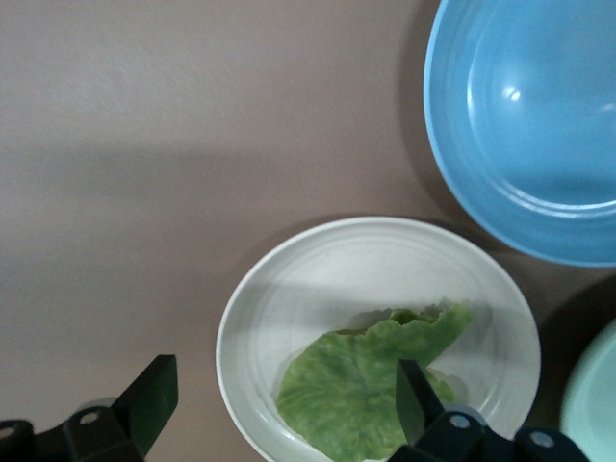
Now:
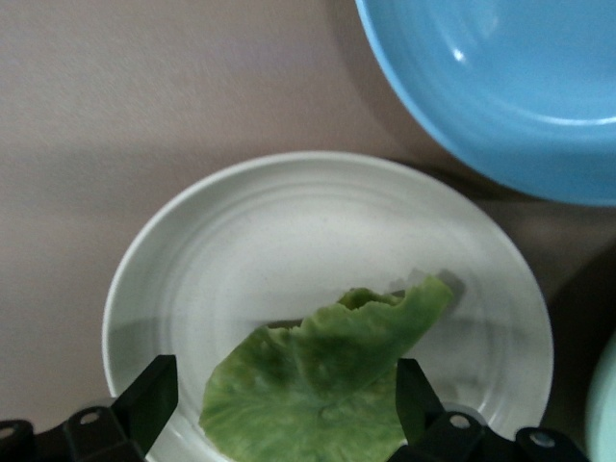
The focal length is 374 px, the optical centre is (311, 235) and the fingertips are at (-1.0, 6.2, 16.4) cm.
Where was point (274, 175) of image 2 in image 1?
[351, 228]
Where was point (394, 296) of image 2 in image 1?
[429, 316]
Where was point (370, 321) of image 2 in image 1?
[413, 334]
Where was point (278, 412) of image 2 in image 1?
[334, 397]
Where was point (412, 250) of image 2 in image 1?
[444, 284]
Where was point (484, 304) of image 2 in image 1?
[493, 326]
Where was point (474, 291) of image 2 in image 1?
[486, 316]
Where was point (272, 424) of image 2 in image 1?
[327, 407]
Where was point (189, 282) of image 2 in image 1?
[277, 296]
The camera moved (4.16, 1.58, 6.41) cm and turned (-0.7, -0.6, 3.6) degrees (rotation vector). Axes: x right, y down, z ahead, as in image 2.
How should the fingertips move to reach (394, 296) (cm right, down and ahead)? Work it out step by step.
In image 1: (429, 316)
Lens distortion: small
Without the rotation = (429, 316) rotated by (0.7, 0.6, -3.6) degrees = (438, 304)
Parallax in x = 438 - 394 = 44 px
Pixels from centre = 438 - 311 = 127 px
Depth = (focal length * move right - pixels from centre * move ahead) / parallax = (374 * 4.16 - 127 * 6.41) / 44 = (1555.84 - 814.07) / 44 = 741.77 / 44 = 16.9 cm
Right of the camera = (x - centre x) * depth / focal length = (394 - 311) * 16.9 / 374 = 3.8 cm
Down from the camera = (y - centre y) * depth / focal length = (296 - 235) * 16.9 / 374 = 2.8 cm
From the fingertips = (right, down, depth) - fingertips = (3.8, 2.8, 16.9) - (-1.0, 6.2, 16.4) = (4.8, -3.4, 0.5) cm
Would the fingertips close on that exact spot? no
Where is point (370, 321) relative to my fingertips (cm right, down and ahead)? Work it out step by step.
In image 1: (413, 334)
Lens distortion: small
Without the rotation = (413, 334) rotated by (0.7, 0.6, -3.6) degrees = (423, 323)
Parallax in x = 423 - 370 = 53 px
Pixels from centre = 423 - 311 = 112 px
Depth = (focal length * move right - pixels from centre * move ahead) / parallax = (374 * 4.16 - 112 * 6.41) / 53 = (1555.84 - 717.92) / 53 = 837.92 / 53 = 15.8 cm
Right of the camera = (x - centre x) * depth / focal length = (370 - 311) * 15.8 / 374 = 2.5 cm
Down from the camera = (y - centre y) * depth / focal length = (321 - 235) * 15.8 / 374 = 3.6 cm
From the fingertips = (right, down, depth) - fingertips = (2.5, 3.6, 15.8) - (-1.0, 6.2, 16.4) = (3.5, -2.6, -0.6) cm
Would the fingertips close on that exact spot? no
